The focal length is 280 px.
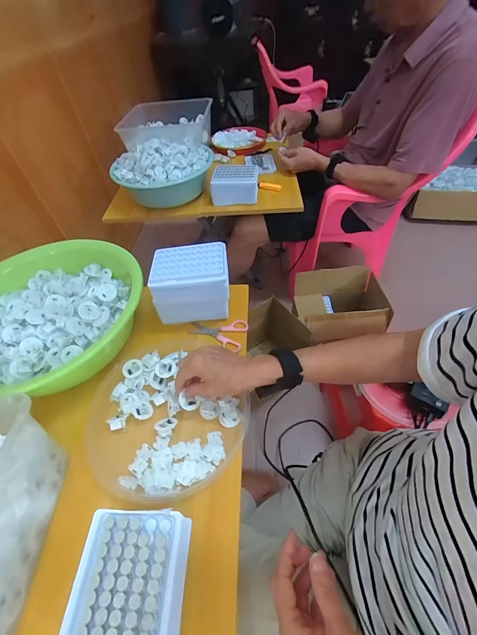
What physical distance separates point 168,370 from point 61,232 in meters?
0.809

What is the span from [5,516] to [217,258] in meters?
0.418

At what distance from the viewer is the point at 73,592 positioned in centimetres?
27.5

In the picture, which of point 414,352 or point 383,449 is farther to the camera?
point 383,449

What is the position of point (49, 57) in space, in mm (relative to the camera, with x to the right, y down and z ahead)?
(-606, -833, 906)

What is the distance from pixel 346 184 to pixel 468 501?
80.1 centimetres

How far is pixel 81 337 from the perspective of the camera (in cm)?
46.5

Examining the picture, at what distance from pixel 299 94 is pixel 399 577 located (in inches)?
71.29

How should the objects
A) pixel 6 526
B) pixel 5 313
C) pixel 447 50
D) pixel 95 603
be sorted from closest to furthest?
pixel 95 603, pixel 6 526, pixel 5 313, pixel 447 50

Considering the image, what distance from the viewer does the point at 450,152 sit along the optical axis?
863mm

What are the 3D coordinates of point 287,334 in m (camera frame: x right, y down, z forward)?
(0.186, 0.066, 1.075)

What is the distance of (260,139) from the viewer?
1030 mm

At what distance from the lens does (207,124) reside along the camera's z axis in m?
1.003

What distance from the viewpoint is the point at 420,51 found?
0.692 m

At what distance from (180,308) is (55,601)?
0.408m

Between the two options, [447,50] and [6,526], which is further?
[447,50]

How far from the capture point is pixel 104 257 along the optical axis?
0.566 metres

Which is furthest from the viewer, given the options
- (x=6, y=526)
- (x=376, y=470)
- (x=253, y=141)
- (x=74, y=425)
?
(x=253, y=141)

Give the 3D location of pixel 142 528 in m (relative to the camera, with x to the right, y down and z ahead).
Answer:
(-0.102, 0.225, 0.300)

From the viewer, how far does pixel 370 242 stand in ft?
4.966

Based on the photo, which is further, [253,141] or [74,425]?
[253,141]

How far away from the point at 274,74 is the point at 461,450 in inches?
63.56

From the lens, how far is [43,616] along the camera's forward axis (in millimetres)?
324
